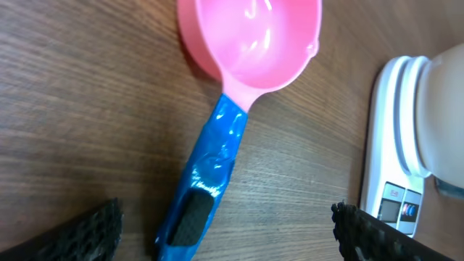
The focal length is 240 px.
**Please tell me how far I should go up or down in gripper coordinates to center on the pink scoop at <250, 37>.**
up: 2.4 inches

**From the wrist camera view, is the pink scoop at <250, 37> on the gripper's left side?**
no

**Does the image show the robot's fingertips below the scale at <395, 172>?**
yes

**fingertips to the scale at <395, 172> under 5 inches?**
no

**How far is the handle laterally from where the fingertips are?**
left: 0.4 inches

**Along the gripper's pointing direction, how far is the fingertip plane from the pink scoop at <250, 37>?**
3.2 inches

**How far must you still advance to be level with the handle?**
0.4 inches

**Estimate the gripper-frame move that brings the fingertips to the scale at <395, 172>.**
right: 6.8 inches, down: 3.0 inches, forward: 5.2 inches

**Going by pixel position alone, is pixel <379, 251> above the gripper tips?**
no

